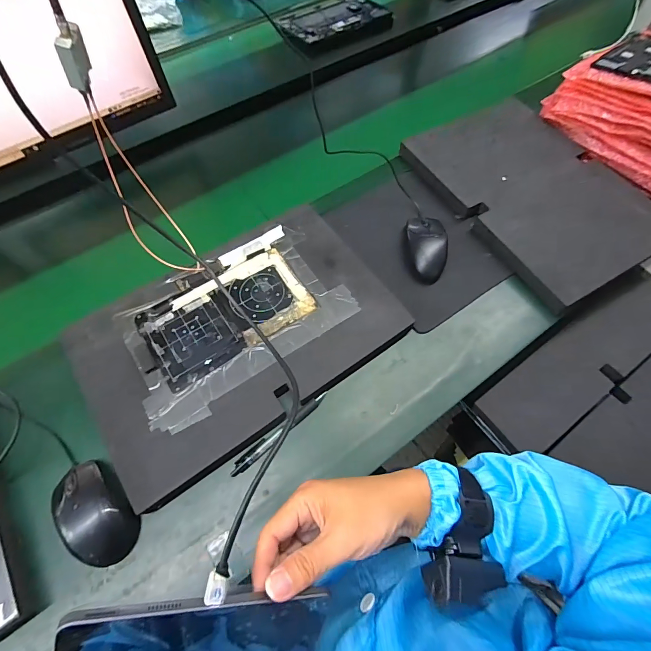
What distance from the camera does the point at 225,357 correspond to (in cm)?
45.0

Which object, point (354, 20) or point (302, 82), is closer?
point (302, 82)

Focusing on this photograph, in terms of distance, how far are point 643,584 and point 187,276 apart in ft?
1.803

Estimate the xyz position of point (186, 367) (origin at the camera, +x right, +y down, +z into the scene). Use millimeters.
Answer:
(-170, 52, 444)

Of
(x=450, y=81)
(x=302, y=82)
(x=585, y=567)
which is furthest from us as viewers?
(x=450, y=81)

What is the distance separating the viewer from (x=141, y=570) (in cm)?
36.9

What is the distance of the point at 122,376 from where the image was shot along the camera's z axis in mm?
436

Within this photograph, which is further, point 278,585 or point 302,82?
point 302,82

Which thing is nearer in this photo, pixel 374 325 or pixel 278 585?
pixel 278 585

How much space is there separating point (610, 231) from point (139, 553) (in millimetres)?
744

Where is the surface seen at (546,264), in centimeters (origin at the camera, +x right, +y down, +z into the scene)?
(31.9, -8.7, 50.6)

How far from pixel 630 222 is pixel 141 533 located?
782mm

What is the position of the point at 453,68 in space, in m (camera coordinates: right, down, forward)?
(0.441, -0.884, 1.230)

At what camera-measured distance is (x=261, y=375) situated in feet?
1.424

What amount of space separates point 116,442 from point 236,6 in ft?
4.413

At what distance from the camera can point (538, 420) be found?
0.505 metres

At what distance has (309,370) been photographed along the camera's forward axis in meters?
0.447

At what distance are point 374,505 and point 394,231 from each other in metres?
0.430

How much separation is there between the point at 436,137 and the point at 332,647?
2.325 ft

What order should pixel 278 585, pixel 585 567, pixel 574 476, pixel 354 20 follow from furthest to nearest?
pixel 354 20, pixel 574 476, pixel 585 567, pixel 278 585

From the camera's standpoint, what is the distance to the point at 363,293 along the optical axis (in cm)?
48.7

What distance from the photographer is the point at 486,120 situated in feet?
2.023

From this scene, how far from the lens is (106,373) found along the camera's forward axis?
1.445 ft
